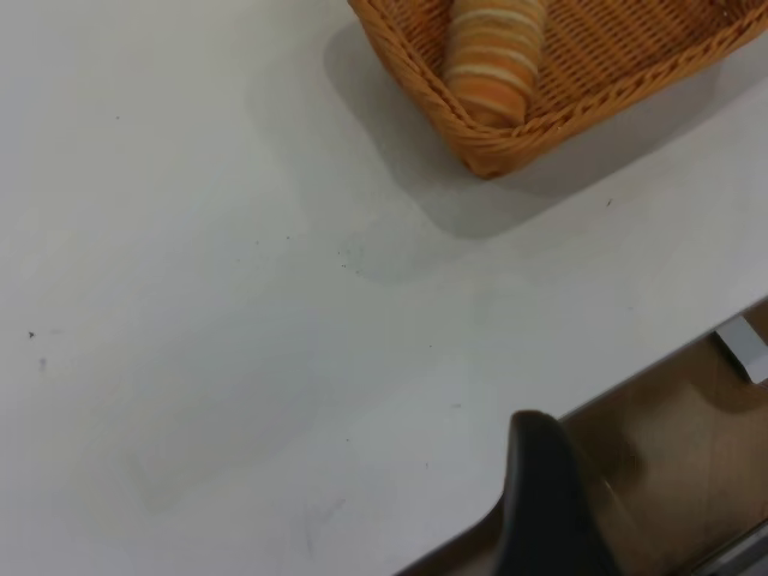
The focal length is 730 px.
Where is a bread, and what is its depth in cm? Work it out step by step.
Location: (495, 49)
Opposite edges: (447, 53), (537, 66)
Apparent span = √((537 − 447)² + (66 − 53)²) = 91 px
Actual span ≈ 5.8 cm
Distance from the camera = focal length × actual span / apparent span = 730 × 5.8 / 91 = 46.5 cm
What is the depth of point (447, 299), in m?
0.439
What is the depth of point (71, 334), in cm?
42.1
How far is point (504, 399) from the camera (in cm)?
41.0
